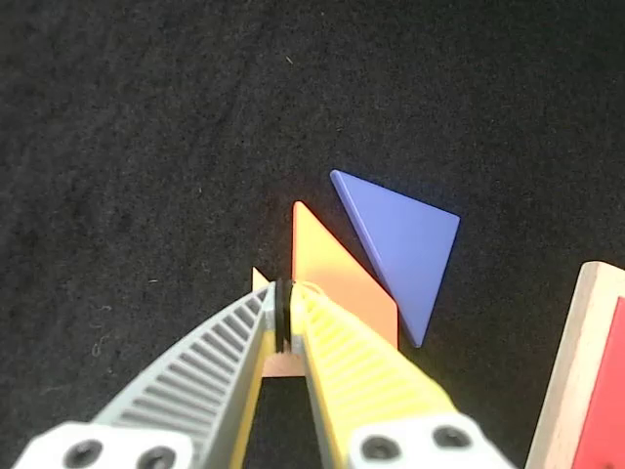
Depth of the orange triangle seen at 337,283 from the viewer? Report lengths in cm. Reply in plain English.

The camera is separated from the orange triangle seen at 337,283 by 14.7 centimetres.

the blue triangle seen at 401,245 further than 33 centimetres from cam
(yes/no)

No

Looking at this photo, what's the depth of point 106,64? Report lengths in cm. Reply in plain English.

The distance from the camera to point 106,64 is 15.3 centimetres.

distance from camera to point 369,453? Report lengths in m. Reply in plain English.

From the viewpoint of this photo, point 369,453 is 0.071 metres away.

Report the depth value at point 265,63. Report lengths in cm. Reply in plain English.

From the viewpoint of this photo, point 265,63 is 16.1 centimetres away.

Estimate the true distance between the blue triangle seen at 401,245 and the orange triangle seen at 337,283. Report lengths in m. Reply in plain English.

The orange triangle seen at 337,283 lies at a distance from the blue triangle seen at 401,245 of about 0.026 metres.

